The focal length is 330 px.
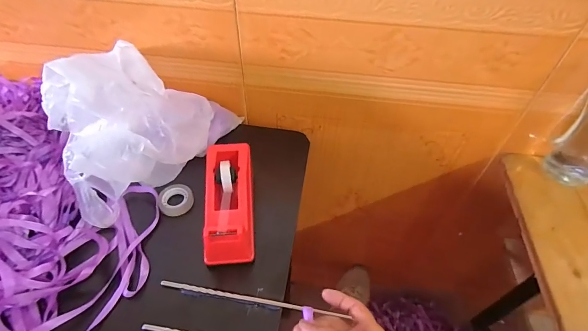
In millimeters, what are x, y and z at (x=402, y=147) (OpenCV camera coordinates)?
(205, -34, 614)

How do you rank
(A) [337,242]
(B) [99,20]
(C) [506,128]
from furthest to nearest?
(A) [337,242]
(C) [506,128]
(B) [99,20]

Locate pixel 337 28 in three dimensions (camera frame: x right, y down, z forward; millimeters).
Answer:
(61, -193, 459)

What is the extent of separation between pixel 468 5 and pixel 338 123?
0.257 m

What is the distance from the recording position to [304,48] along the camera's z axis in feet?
1.606

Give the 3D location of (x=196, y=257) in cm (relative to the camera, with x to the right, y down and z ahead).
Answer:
(-12.7, 11.9, 42.3)

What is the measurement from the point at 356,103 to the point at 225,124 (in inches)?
8.86

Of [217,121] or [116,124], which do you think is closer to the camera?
[116,124]

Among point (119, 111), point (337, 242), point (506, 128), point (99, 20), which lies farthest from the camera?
point (337, 242)

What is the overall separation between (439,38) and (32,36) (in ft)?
2.123

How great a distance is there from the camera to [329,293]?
39.1cm

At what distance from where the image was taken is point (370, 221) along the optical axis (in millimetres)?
867

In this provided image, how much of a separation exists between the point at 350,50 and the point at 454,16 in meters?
0.139

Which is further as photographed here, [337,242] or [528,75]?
[337,242]

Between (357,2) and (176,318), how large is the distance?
1.462 ft

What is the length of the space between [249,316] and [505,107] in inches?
19.35

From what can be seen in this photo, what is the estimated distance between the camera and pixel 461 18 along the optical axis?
16.74 inches

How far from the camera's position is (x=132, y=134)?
358 millimetres

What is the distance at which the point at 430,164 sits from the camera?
638mm

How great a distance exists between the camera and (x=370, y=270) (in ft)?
3.199

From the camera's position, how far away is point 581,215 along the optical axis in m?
0.499

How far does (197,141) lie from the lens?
0.463m

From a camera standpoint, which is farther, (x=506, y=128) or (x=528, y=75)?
(x=506, y=128)
